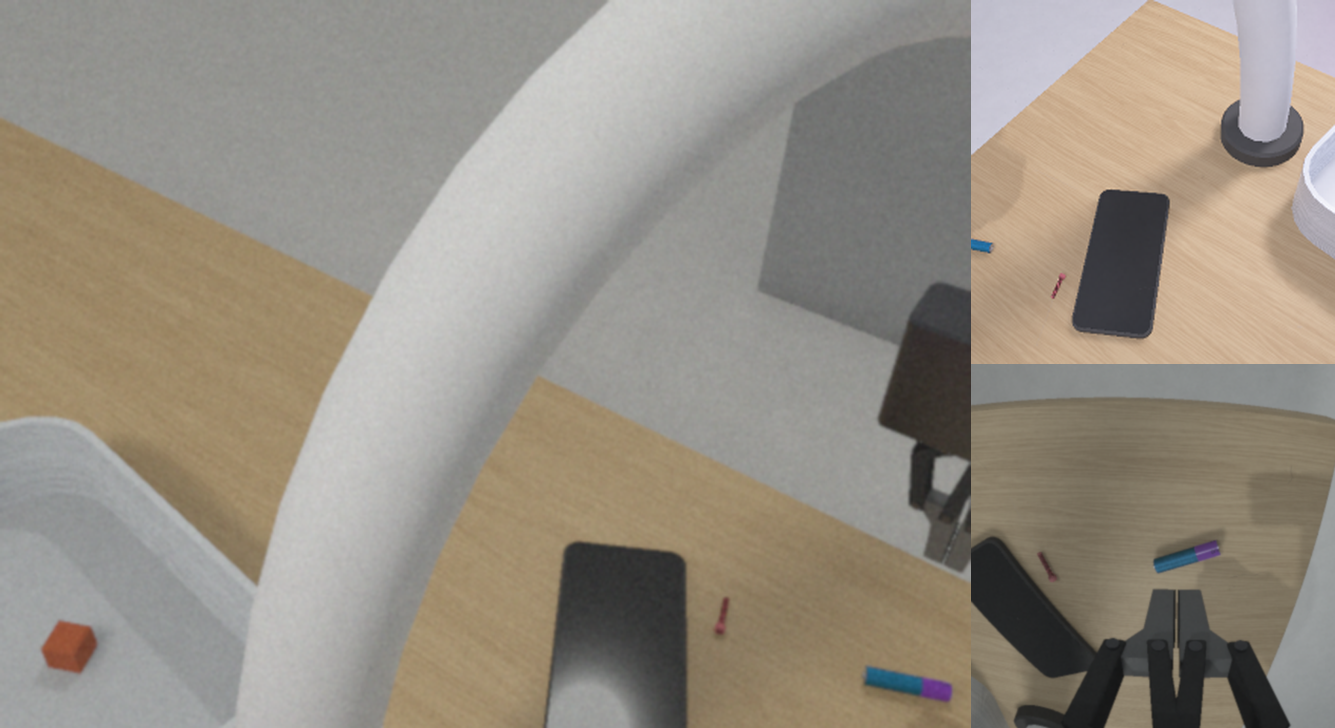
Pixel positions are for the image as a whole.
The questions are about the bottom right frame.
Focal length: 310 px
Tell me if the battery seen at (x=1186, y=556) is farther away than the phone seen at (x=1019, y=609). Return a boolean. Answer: false
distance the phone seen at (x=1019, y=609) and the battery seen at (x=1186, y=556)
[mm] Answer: 146 millimeters
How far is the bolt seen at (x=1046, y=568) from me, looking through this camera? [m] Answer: 0.221 meters
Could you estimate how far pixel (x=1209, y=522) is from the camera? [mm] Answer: 198 millimeters
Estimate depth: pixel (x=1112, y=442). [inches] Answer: 6.9 inches
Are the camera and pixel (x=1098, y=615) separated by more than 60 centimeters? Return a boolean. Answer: false
